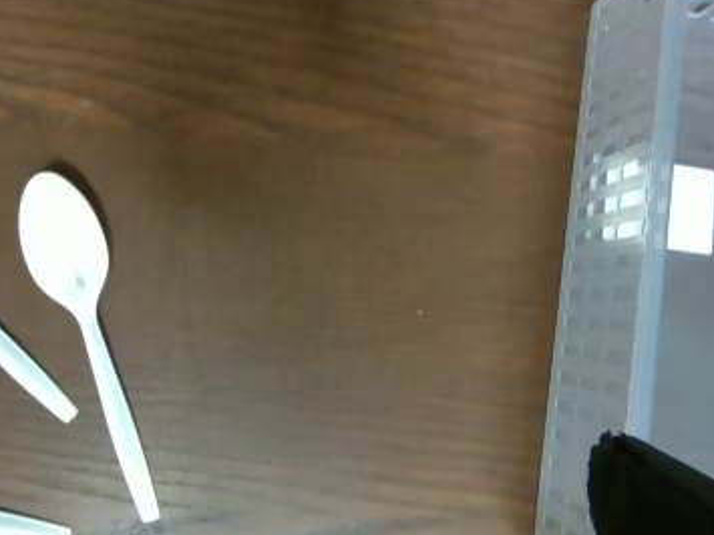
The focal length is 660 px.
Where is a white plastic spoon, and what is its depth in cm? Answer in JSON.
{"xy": [63, 240], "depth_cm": 30.8}
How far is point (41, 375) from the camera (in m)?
0.306
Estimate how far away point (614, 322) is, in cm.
27.0
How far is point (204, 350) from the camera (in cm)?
31.4
